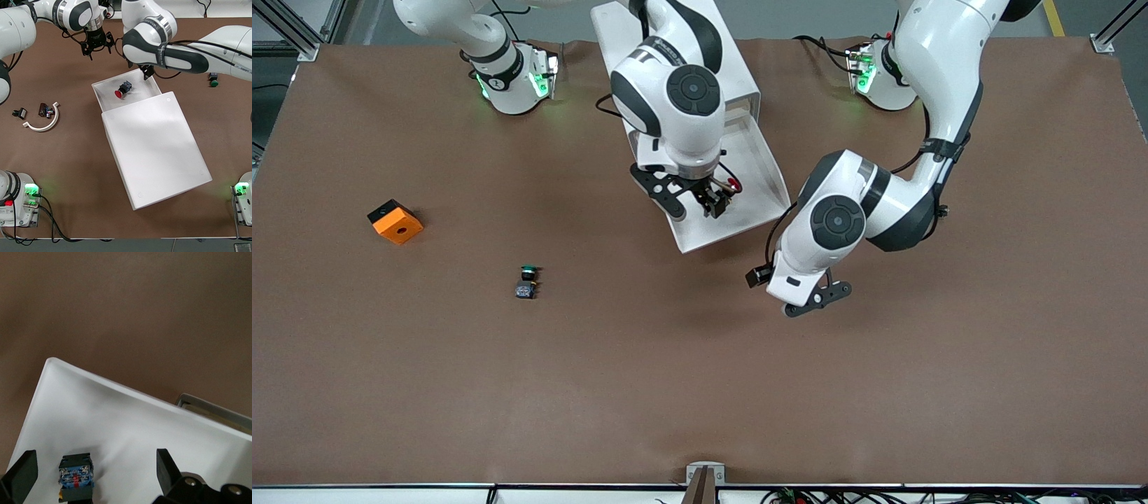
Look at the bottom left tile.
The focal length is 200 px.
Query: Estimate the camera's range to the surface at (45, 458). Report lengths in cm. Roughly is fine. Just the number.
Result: 23
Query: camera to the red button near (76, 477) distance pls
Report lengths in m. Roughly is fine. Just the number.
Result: 0.22
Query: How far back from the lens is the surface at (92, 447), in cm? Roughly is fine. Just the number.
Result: 24
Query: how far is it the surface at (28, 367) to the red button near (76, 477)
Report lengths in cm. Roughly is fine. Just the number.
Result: 22
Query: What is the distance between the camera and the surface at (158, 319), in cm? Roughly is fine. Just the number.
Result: 38
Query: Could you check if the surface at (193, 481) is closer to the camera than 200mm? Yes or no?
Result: yes
